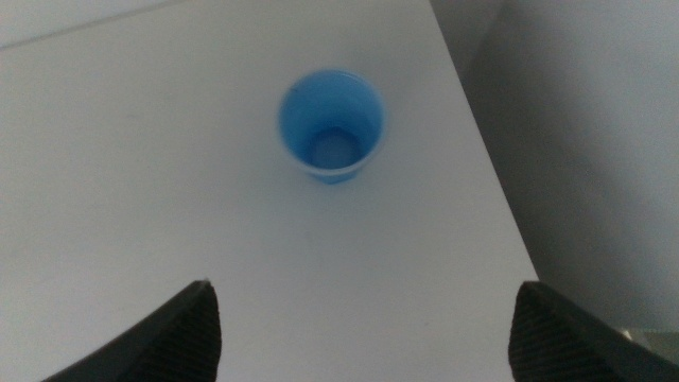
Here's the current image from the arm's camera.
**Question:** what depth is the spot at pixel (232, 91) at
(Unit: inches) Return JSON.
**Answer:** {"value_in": 15.2}

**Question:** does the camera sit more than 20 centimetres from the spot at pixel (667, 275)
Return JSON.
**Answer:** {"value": true}

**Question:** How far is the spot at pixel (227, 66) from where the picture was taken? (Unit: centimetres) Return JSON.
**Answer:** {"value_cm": 39.3}

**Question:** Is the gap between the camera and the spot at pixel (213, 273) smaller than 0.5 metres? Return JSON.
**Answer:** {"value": true}

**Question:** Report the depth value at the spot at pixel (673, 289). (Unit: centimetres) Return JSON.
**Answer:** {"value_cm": 43.8}

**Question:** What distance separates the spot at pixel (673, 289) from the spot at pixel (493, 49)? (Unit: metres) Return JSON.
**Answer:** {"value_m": 0.332}

